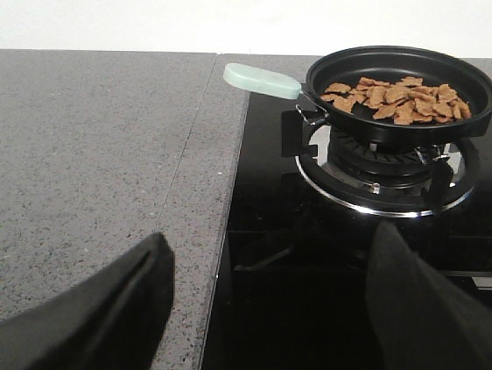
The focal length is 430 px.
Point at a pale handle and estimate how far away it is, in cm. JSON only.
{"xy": [243, 76], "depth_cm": 32.7}
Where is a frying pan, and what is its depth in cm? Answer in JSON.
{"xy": [388, 63], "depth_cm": 45.6}
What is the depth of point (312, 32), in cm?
64.4
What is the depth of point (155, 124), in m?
0.500
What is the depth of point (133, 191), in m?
0.405
